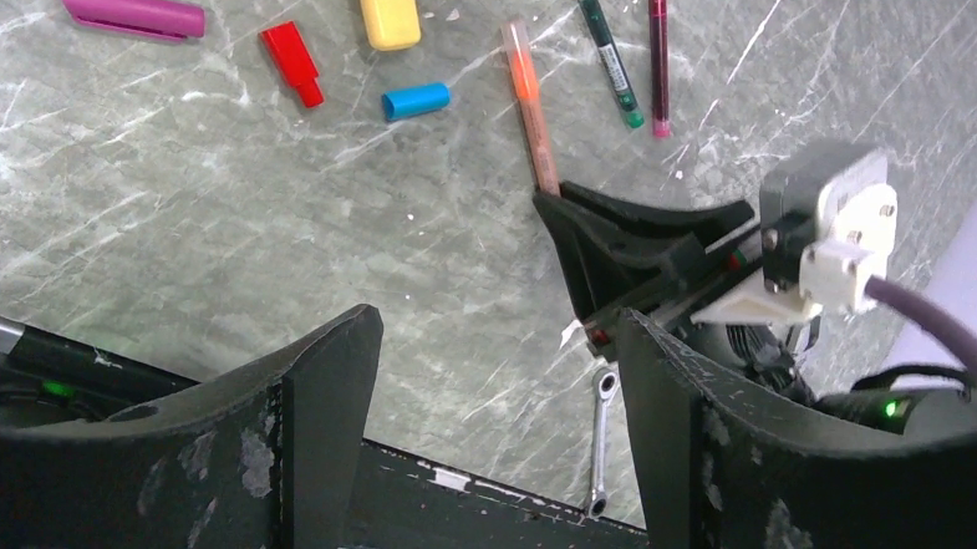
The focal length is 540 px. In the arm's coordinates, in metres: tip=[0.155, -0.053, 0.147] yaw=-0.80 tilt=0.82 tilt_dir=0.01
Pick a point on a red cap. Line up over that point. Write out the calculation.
Red cap: at (285, 44)
Where the gripper would land: (334, 212)
Error right in the image ≈ -0.016 m
Error up in the image ≈ 0.075 m
Image right, in the arm's axes = (cos(yaw), sin(yaw)) = (cos(-0.80), sin(-0.80)) = (0.697, -0.717)
Image up, in the arm's axes = (-sin(yaw), cos(yaw)) = (0.717, 0.697)
Move = error right · image right + error up · image up = -0.016 · (0.697, -0.717) + 0.075 · (0.717, 0.697) = (0.043, 0.064) m
New position = tip + move = (0.155, -0.053) + (0.043, 0.064) = (0.198, 0.011) m
Distance to move = √(0.043² + 0.064²) = 0.077 m
Already lined up (within 0.02 m)? 0.077 ≥ 0.02, so no
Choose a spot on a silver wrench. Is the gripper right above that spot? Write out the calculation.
Silver wrench: at (607, 384)
Where the gripper would land: (334, 212)
Error right in the image ≈ 0.188 m
Error up in the image ≈ -0.158 m
Image right, in the arm's axes = (cos(yaw), sin(yaw)) = (cos(-0.80), sin(-0.80)) = (0.697, -0.717)
Image up, in the arm's axes = (-sin(yaw), cos(yaw)) = (0.717, 0.697)
Move = error right · image right + error up · image up = 0.188 · (0.697, -0.717) + (-0.158) · (0.717, 0.697) = (0.018, -0.245) m
New position = tip + move = (0.155, -0.053) + (0.018, -0.245) = (0.173, -0.298) m
Distance to move = √(0.018² + (-0.245)²) = 0.246 m
Lined up (within 0.02 m)? 0.246 ≥ 0.02, so no
